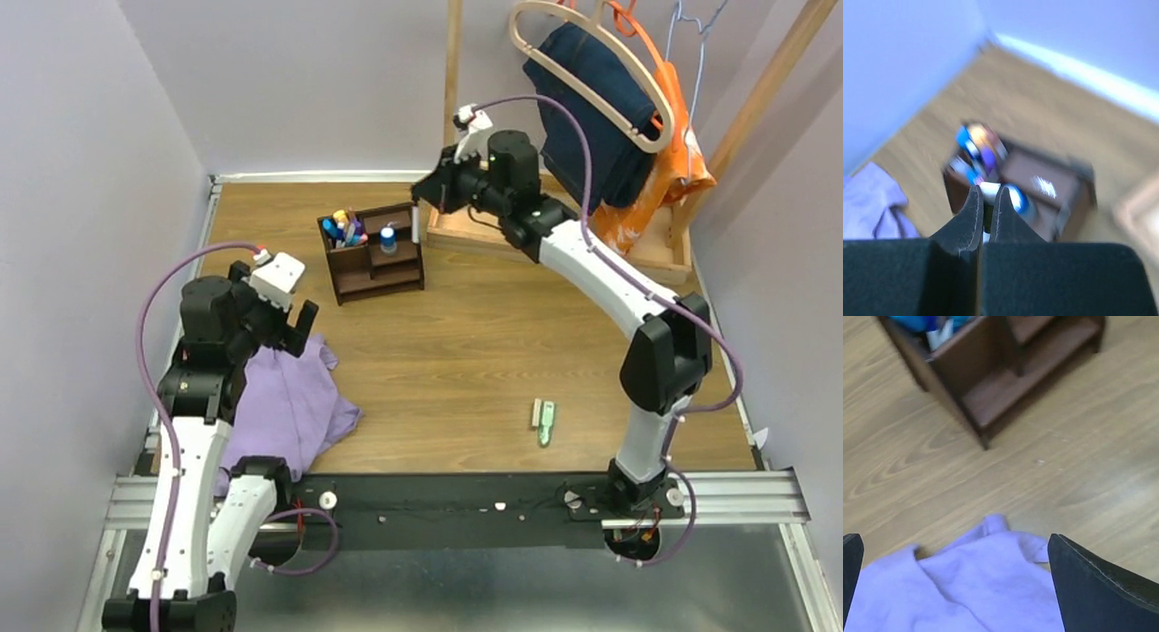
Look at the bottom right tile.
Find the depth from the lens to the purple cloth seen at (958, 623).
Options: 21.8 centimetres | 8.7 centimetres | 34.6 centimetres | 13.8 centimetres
34.6 centimetres

